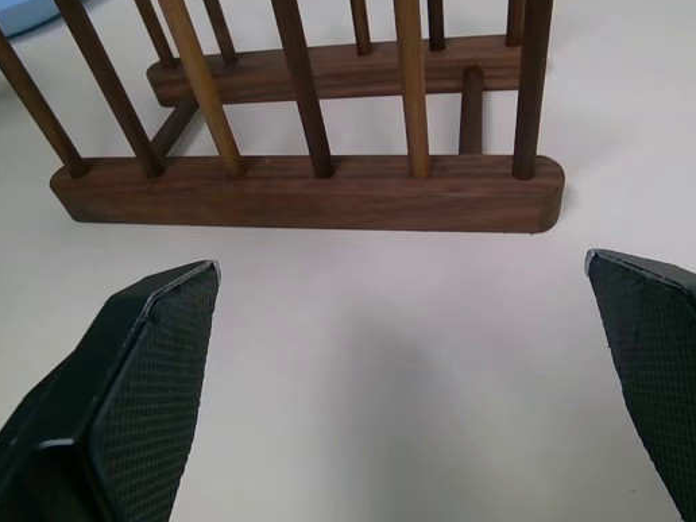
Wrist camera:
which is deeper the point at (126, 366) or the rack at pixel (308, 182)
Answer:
the rack at pixel (308, 182)
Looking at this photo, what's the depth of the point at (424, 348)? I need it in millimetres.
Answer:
around 166 mm
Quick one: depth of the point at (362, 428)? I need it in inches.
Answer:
around 6.0 in
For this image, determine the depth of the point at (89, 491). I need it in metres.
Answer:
around 0.059 m
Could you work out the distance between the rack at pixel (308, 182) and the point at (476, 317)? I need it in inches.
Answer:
around 3.2 in
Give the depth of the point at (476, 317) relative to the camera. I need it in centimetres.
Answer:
around 17.1 cm
